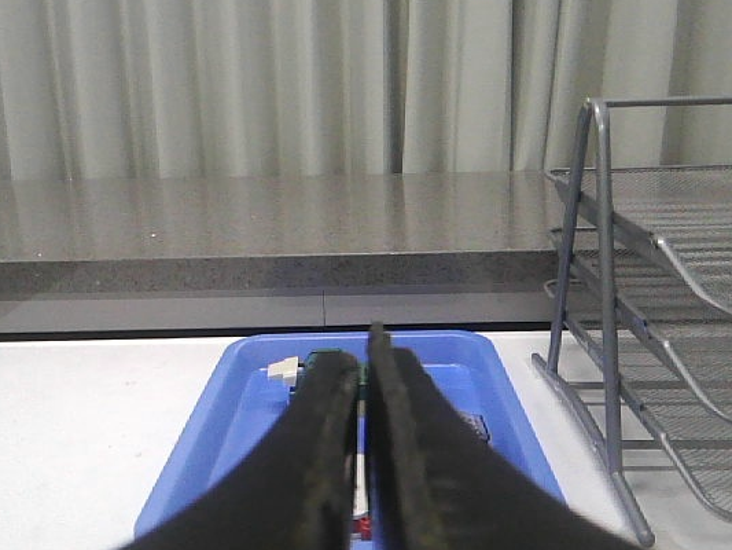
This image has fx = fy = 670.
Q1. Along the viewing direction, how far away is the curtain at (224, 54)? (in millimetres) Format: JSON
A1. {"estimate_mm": 1210}

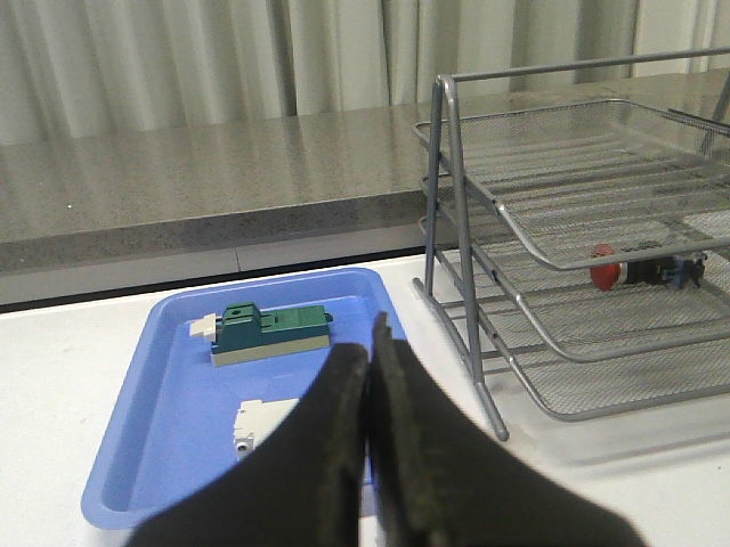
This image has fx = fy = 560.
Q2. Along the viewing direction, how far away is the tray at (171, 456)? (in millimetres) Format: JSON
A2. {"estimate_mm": 454}

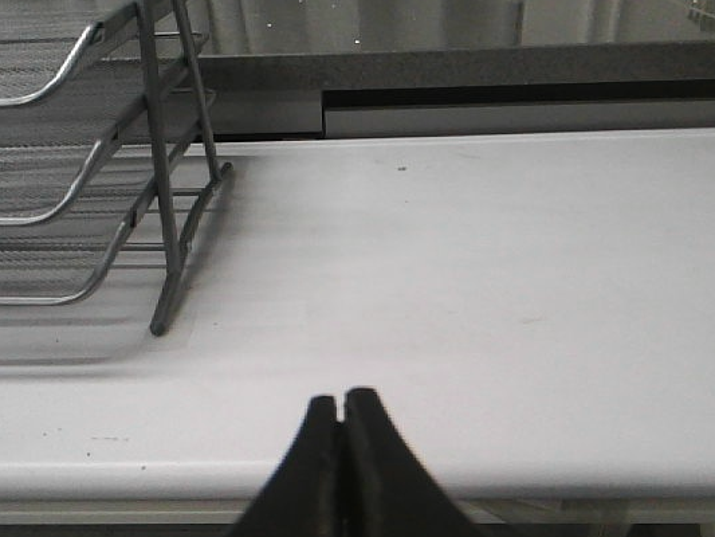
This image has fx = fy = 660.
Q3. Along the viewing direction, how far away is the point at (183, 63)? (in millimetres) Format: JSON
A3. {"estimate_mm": 525}

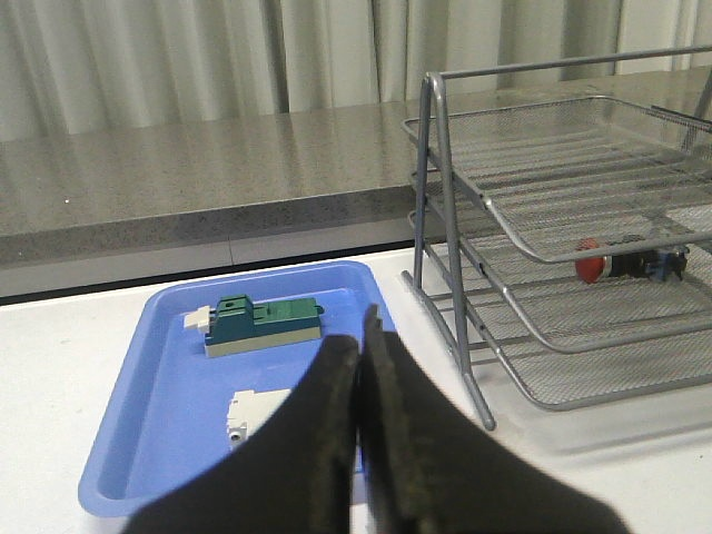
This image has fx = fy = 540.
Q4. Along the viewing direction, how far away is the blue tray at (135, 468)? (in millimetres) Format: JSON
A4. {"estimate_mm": 431}

